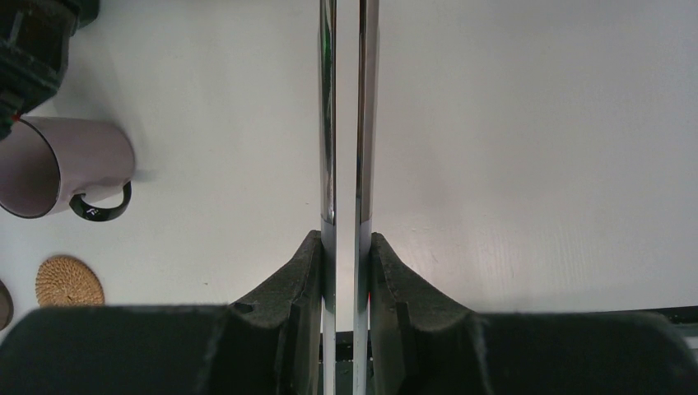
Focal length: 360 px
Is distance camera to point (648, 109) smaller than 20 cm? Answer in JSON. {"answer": false}
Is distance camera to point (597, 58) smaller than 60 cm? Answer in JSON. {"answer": true}
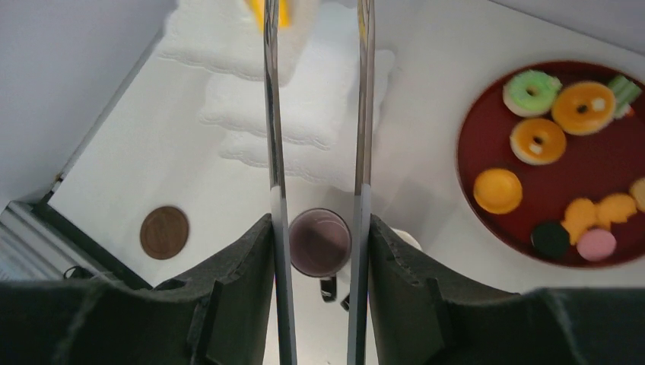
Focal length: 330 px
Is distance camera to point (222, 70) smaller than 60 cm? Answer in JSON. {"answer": true}
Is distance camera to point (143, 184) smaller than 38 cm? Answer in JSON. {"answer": false}
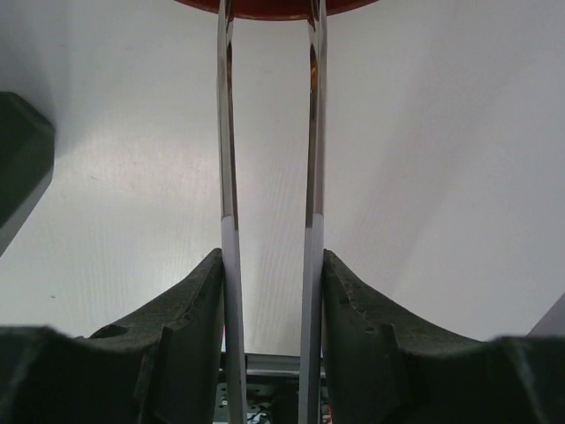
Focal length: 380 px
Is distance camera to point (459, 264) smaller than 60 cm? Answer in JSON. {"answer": true}
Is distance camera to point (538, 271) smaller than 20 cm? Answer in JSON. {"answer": false}
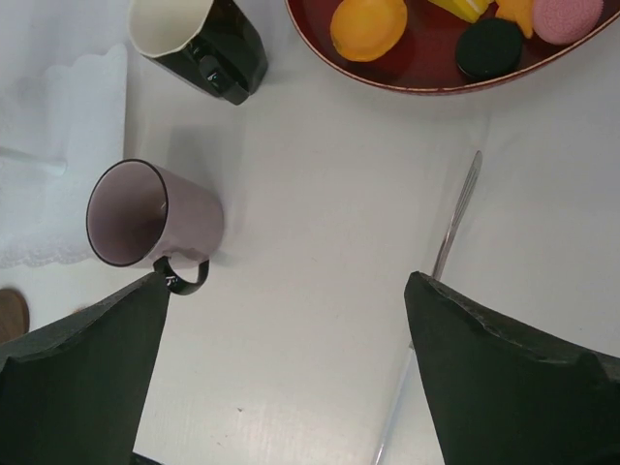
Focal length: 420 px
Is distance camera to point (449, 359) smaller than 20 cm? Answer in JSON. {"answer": true}
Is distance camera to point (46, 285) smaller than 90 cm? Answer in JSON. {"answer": true}
